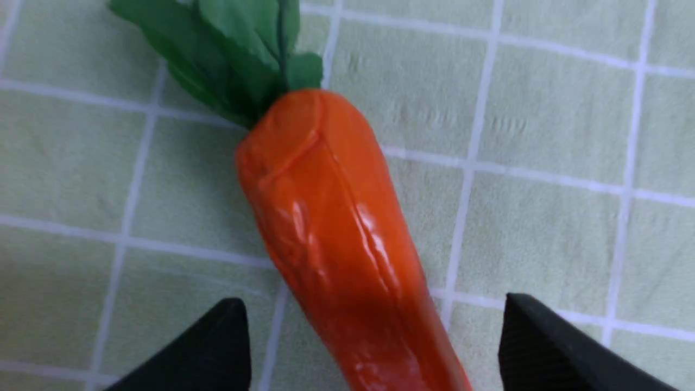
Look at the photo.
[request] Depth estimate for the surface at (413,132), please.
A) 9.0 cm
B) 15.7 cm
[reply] B
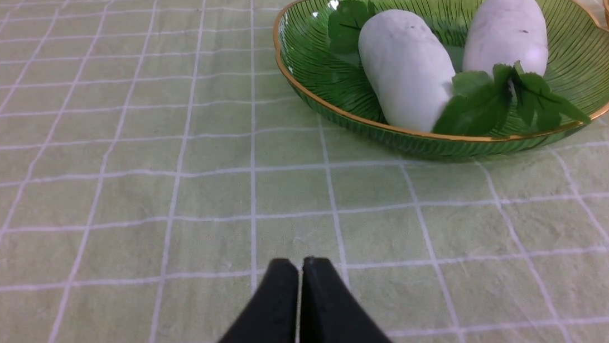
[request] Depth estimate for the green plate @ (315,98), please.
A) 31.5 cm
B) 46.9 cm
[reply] A
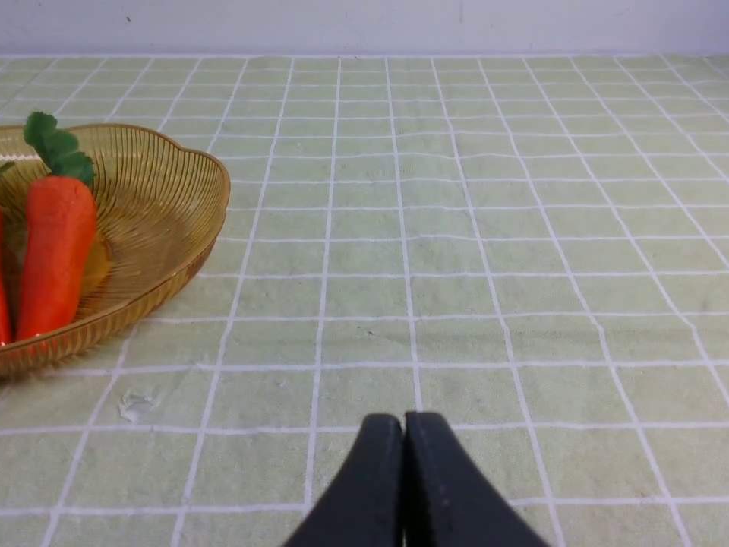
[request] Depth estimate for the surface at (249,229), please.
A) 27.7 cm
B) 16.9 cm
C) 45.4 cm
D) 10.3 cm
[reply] C
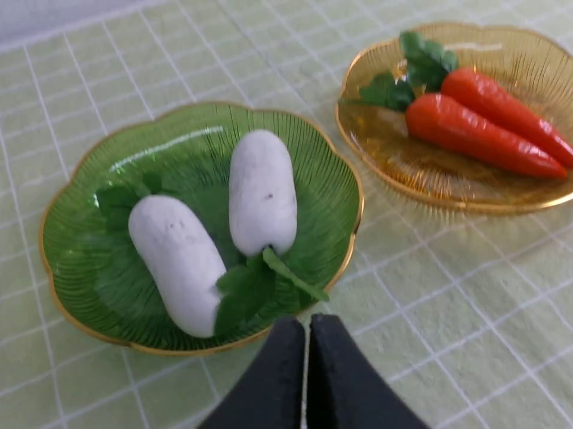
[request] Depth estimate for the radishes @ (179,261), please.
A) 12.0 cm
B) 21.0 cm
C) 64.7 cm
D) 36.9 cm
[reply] D
